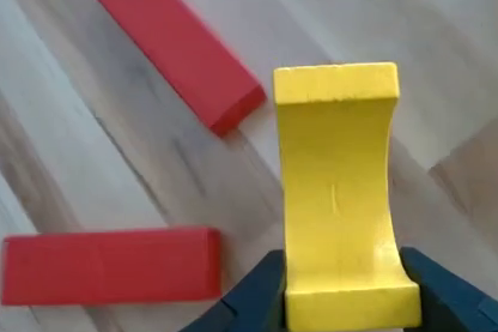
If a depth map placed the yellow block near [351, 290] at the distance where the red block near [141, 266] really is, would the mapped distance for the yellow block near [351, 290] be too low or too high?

too high

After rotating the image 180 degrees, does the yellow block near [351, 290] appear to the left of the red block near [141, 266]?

yes

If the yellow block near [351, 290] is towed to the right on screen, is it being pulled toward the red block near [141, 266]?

no

